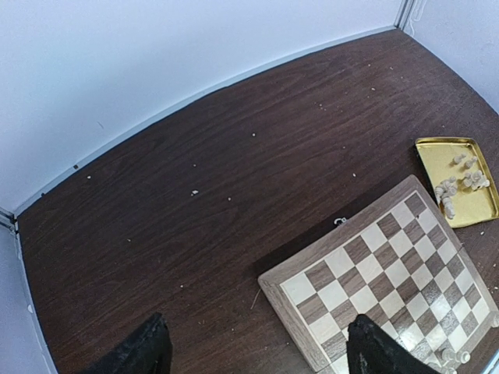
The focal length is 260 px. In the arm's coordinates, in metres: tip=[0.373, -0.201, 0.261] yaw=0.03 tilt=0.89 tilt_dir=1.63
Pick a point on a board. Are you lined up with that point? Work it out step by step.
Board: pixel (394, 265)
Going straight down, the gripper lands at: (265, 322)
Error right in the picture: about 0.173 m
Error up in the picture: about 0.064 m
Picture right, in the arm's axes = (cos(yaw), sin(yaw)) = (cos(0.03), sin(0.03)) = (1.000, 0.030)
Picture up, in the arm's axes = (-sin(yaw), cos(yaw)) = (-0.030, 1.000)
Move = error right * picture right + error up * picture up = 0.173 * (1.000, 0.030) + 0.064 * (-0.030, 1.000) = (0.171, 0.069) m
Target = tip + move = (0.373, -0.201) + (0.171, 0.069) = (0.544, -0.132) m
Length of the move = sqrt(0.171^2 + 0.069^2) = 0.184 m
Lined up (within 0.02 m)? 0.184 >= 0.02, so no
